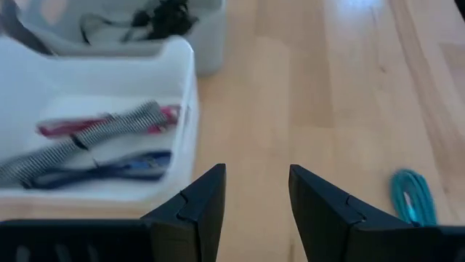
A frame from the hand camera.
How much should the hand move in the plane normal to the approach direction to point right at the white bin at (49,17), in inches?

The gripper should go 8.6 in to the left and 3.5 in up.

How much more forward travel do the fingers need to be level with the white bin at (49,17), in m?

0.192 m or so.

